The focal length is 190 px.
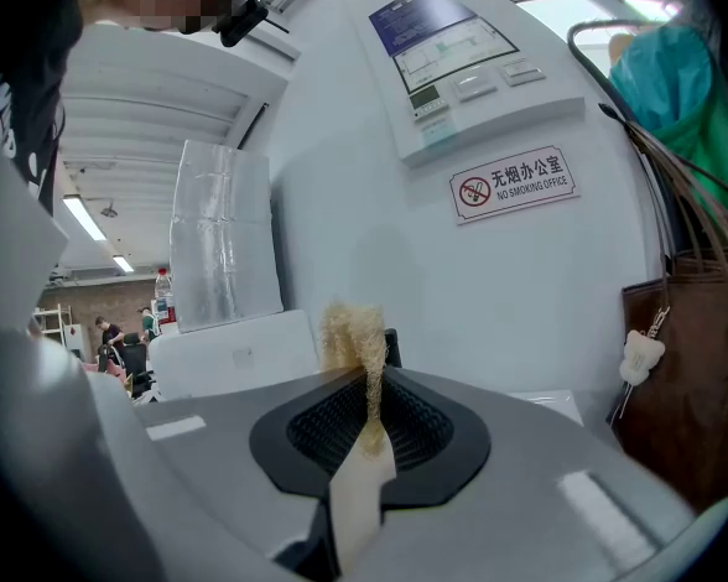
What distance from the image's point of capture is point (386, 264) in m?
0.469

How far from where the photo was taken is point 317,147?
1.930 feet

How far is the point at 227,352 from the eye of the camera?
460 millimetres

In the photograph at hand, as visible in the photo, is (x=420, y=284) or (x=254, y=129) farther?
(x=254, y=129)

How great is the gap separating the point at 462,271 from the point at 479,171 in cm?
21.8

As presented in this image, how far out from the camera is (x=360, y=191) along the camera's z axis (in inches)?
19.36

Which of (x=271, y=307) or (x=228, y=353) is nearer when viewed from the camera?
(x=228, y=353)

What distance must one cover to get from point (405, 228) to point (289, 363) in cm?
55.4

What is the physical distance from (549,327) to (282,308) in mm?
772

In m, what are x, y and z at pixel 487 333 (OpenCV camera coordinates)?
(0.252, 0.092, 0.336)

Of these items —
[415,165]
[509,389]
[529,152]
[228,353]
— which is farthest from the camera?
[228,353]

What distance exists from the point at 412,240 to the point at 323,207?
0.346 metres

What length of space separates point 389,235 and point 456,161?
0.236 meters

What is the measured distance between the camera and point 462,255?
35.3 cm

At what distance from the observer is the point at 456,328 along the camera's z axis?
0.378 metres

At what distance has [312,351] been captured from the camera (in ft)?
2.198

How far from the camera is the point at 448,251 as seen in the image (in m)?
0.370

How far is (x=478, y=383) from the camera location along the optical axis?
350 millimetres

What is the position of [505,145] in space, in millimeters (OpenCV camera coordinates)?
(285, -294, 253)

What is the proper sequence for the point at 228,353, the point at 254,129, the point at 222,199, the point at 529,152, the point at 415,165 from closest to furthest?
the point at 529,152 → the point at 415,165 → the point at 228,353 → the point at 222,199 → the point at 254,129

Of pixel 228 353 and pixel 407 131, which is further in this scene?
pixel 228 353

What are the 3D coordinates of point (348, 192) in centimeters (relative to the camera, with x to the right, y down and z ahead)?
(-5.0, -29.6, 51.9)

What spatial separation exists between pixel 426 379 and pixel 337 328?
0.060 metres
